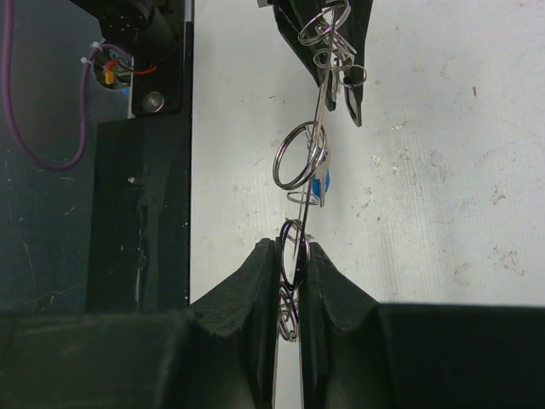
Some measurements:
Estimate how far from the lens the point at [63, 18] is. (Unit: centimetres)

It's 57.6 cm away.

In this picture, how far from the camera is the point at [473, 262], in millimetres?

Approximately 370 mm.

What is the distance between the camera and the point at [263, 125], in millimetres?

Depth: 462 mm.

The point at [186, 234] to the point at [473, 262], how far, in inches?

Approximately 12.7 in.

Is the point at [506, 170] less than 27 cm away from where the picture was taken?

Nope

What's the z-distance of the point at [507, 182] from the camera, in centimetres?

Roughly 37.9 cm from the viewpoint.

